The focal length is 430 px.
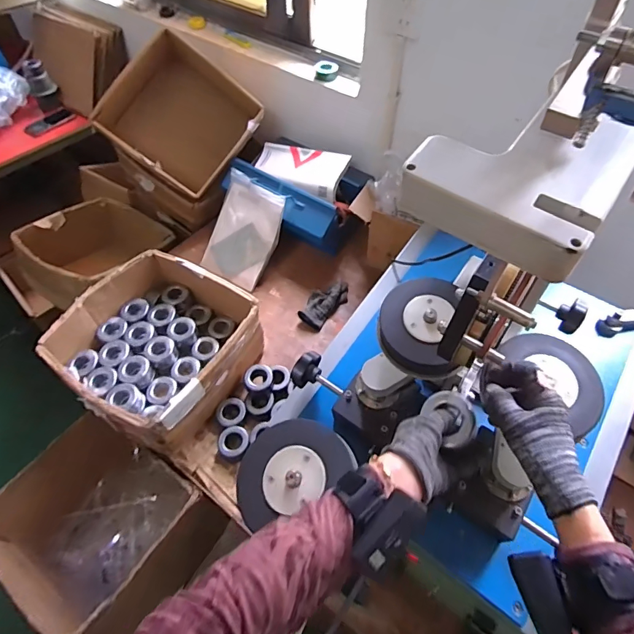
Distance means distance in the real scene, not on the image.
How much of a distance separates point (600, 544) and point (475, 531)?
325 mm

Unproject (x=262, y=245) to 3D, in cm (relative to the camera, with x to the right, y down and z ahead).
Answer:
(-14.1, -19.5, 112.2)

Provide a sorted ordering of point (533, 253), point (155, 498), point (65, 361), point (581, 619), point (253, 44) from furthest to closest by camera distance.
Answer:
point (253, 44) > point (155, 498) > point (65, 361) > point (581, 619) > point (533, 253)

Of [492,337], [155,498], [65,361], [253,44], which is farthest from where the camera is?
[253,44]

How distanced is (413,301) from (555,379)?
0.649 feet

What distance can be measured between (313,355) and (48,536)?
2.428 ft

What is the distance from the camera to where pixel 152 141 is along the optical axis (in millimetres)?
1225

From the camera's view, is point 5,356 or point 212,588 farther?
point 5,356

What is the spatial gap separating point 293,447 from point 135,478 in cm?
77.9

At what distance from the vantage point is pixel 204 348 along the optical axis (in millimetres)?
1015

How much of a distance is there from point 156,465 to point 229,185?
2.438ft

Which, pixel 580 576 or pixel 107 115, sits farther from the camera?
pixel 107 115

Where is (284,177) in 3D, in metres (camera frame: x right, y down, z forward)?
(-0.090, -0.398, 1.170)

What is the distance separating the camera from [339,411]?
2.281ft

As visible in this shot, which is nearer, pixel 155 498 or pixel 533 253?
pixel 533 253

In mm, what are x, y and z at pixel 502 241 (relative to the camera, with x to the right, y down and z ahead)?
(108, -45, 240)

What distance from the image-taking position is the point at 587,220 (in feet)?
0.74

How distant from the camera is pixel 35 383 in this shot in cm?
175.5

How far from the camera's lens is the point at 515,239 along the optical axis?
0.761 feet

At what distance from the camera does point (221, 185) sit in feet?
3.86

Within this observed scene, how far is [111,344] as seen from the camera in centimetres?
97.1

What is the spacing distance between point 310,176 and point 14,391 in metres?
1.47

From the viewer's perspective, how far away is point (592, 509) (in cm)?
37.9
